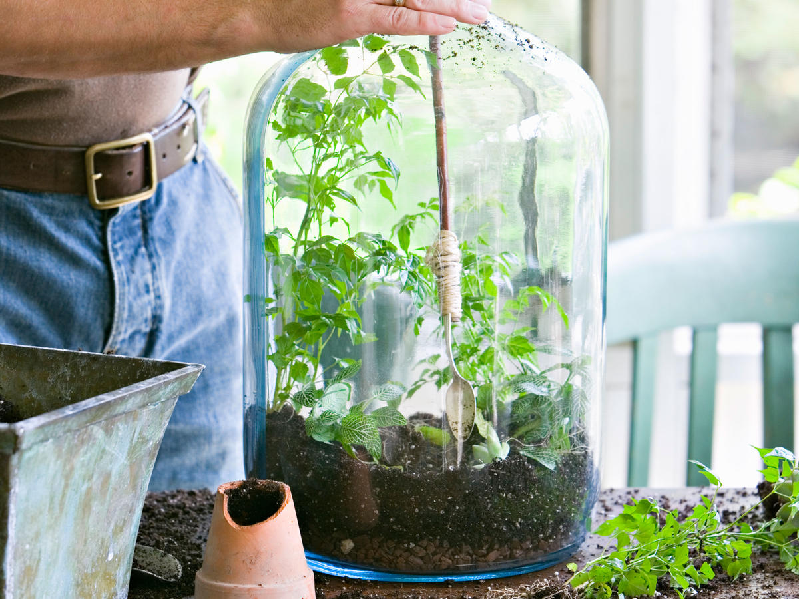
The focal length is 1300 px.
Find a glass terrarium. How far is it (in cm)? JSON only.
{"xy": [423, 300], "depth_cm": 108.1}
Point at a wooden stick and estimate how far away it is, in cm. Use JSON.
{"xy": [441, 134], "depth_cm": 108.0}
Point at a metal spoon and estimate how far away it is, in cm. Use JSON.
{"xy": [458, 394], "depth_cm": 107.7}
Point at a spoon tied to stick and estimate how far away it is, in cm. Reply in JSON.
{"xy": [447, 272], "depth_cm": 106.7}
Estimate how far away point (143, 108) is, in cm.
137.1
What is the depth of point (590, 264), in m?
1.171
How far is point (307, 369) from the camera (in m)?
1.104
